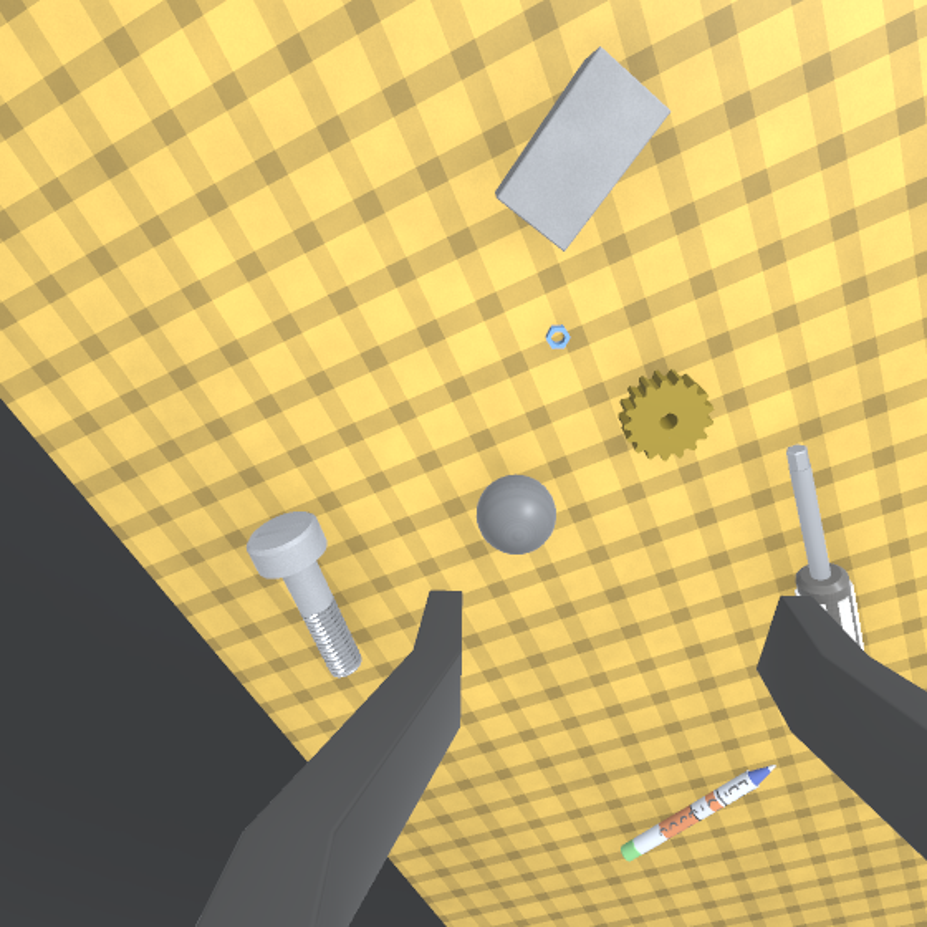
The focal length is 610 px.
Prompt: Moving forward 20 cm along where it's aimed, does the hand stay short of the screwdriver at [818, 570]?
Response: no

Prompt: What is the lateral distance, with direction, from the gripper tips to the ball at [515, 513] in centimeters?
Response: left: 0.6

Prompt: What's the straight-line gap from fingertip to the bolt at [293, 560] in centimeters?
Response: 21.4

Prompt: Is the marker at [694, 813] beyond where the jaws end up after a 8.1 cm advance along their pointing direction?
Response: yes

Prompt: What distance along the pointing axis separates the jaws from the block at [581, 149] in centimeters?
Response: 15.0

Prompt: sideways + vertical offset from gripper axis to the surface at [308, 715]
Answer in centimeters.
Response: left: 13.3 / down: 25.0

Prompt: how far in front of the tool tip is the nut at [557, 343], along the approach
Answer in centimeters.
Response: 18.4

